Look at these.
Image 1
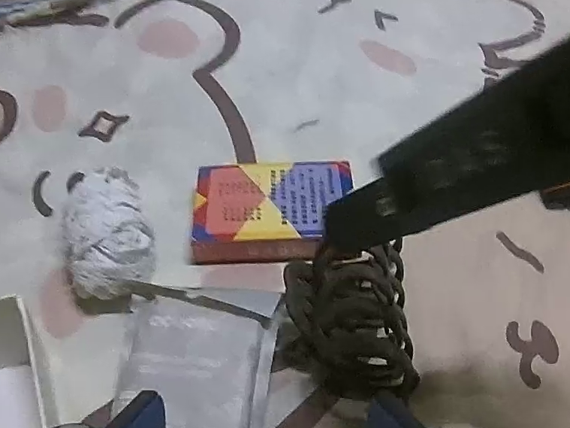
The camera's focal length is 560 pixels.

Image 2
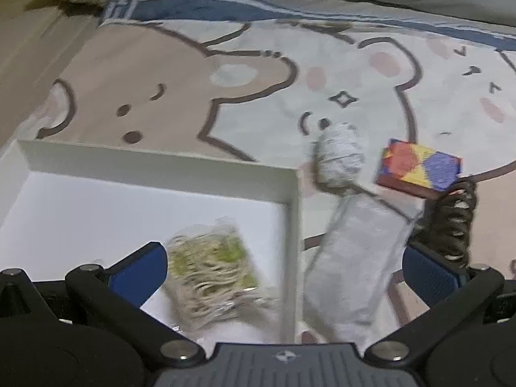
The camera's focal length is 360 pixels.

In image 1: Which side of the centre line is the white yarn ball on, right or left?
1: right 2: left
2: left
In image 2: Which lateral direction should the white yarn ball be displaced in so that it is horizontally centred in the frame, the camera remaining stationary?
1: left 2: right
1: left
